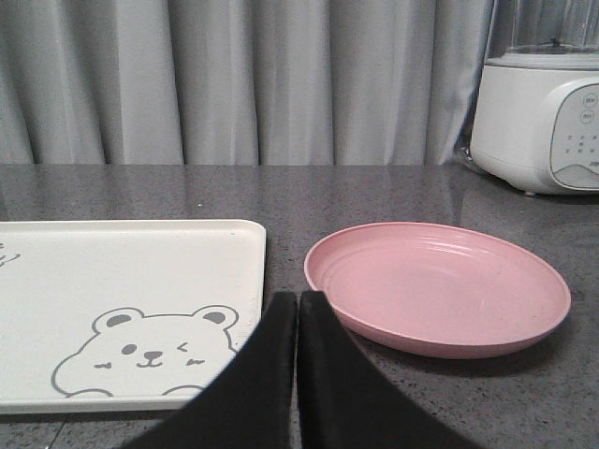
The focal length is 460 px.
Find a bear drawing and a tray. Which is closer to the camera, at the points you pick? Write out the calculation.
Bear drawing: pixel (138, 354), depth ≈ 30.6 cm
Tray: pixel (425, 289), depth ≈ 38.3 cm
Compare the depths: 30.6 < 38.3
Closer to the camera: bear drawing
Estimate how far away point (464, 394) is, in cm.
28.0
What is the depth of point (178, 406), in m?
0.263
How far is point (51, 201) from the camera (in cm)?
60.7
